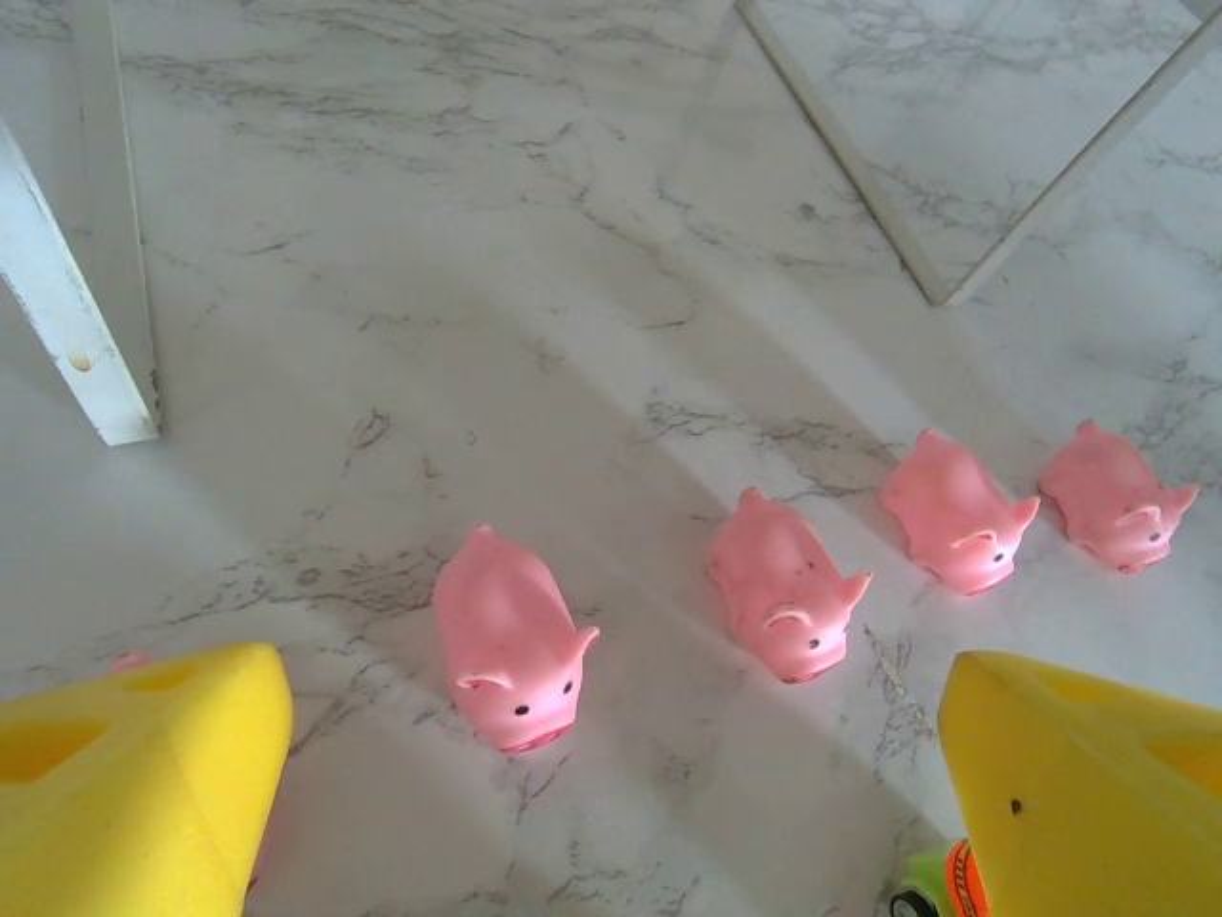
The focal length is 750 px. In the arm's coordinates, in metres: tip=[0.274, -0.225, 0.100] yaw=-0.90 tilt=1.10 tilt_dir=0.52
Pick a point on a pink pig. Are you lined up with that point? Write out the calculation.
Pink pig: at (791, 602)
Spot straight below the gripper: (506, 788)
Offset right in the picture: about 0.063 m
Offset up in the picture: about 0.042 m
Picture right, in the arm's axes = (cos(yaw), sin(yaw)) = (cos(-0.90), sin(-0.90)) = (0.622, -0.783)
Picture up, in the arm's axes = (-sin(yaw), cos(yaw)) = (0.783, 0.622)
Move = offset right * picture right + offset up * picture up = 0.063 * (0.622, -0.783) + 0.042 * (0.783, 0.622) = (0.072, -0.023) m
Target = tip + move = (0.274, -0.225) + (0.072, -0.023) = (0.346, -0.248) m
Distance to move = sqrt(0.072^2 + (-0.023)^2) = 0.076 m
Lined up (within 0.02 m)? 0.076 >= 0.02, so no
